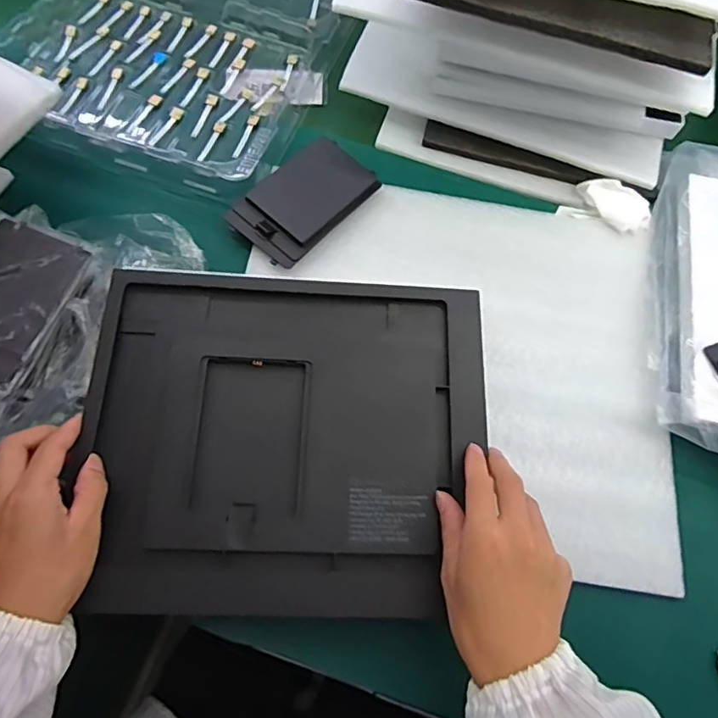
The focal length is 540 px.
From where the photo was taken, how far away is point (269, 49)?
59.2cm

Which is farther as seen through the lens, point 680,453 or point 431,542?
point 680,453

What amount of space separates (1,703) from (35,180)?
43.5 centimetres

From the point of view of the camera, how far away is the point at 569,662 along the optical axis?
30.3cm

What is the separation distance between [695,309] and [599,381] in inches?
4.14

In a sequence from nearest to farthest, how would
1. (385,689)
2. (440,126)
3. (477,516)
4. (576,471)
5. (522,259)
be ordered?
(477,516), (385,689), (576,471), (522,259), (440,126)

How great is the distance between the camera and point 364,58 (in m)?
0.53

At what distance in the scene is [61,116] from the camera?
525 millimetres

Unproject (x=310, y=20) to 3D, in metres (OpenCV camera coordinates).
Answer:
(-0.056, -0.390, 0.612)

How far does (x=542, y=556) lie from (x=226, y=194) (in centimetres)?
39.8

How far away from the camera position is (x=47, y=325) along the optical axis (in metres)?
0.41

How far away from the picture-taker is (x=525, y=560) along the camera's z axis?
0.32 metres

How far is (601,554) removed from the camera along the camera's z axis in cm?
40.7

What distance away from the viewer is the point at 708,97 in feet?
1.41

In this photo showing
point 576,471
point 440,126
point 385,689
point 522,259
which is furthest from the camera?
point 440,126

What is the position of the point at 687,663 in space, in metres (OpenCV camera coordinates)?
(0.239, 0.221, 0.391)

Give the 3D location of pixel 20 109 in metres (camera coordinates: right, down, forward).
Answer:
(-0.255, -0.188, 0.405)

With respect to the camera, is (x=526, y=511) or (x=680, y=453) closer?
(x=526, y=511)

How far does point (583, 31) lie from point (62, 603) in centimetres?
53.5

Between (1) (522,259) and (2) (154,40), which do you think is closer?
(1) (522,259)

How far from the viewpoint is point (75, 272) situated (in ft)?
1.39

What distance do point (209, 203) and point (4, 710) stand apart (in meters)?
0.39

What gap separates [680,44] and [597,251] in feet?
0.57
